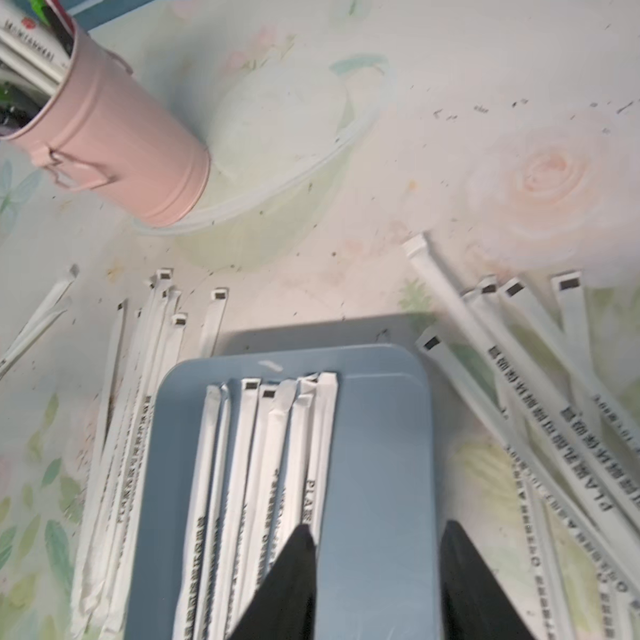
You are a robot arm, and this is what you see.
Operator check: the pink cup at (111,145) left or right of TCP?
From what I can see, left.
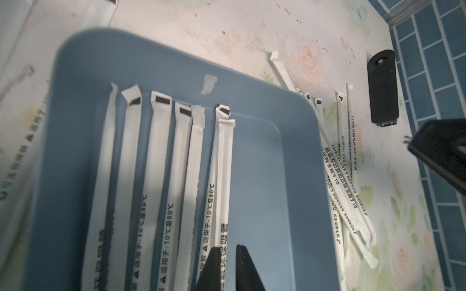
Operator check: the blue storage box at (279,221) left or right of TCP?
From what I can see, right.
